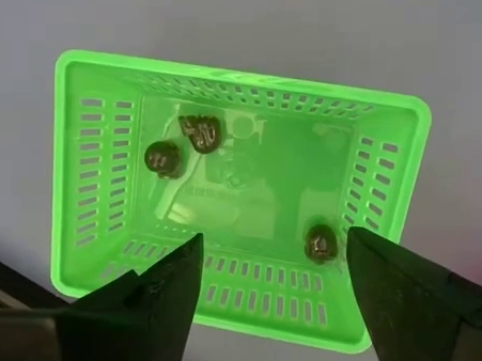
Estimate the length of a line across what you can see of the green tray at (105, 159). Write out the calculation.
Physical size ≈ 15.3 cm
Edge pixels: (53, 166), (402, 229)
Apparent size = √((402 - 53)² + (229 - 166)²) = 355 px
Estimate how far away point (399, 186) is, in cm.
13.9
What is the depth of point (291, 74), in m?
0.188
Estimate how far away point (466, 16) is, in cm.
17.2
